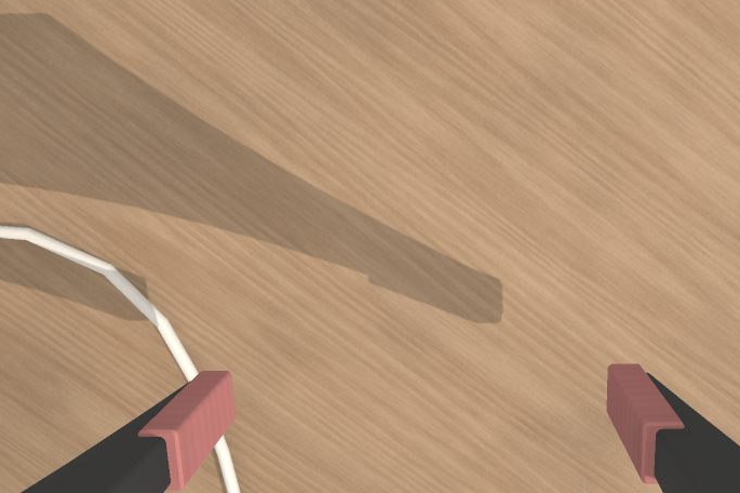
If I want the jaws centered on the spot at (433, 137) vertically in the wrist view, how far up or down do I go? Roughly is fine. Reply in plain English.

In the wrist view, the vertical jog that puts the tool tip in line with the spot at (433, 137) is 0.05m up.

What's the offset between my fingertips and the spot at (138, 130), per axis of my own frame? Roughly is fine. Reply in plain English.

Reaching the spot at (138, 130) means the fingers travel 0.07m to the left, 0.06m up and 0.03m forward.

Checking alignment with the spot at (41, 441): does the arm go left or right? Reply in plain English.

The spot at (41, 441) is positioned to the gripper's left.

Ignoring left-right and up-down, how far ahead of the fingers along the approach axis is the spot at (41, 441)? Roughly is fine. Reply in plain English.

Only counting the approach direction, the spot at (41, 441) is forward of the fingertip plane by 0.03m.

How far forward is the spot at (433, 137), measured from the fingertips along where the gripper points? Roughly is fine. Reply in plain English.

To be level with the spot at (433, 137), the gripper must still advance 0.03m.

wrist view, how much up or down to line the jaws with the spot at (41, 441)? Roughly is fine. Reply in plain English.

In the gripper frame, the spot at (41, 441)'s up/down displacement from the approach line is 0.03m down.

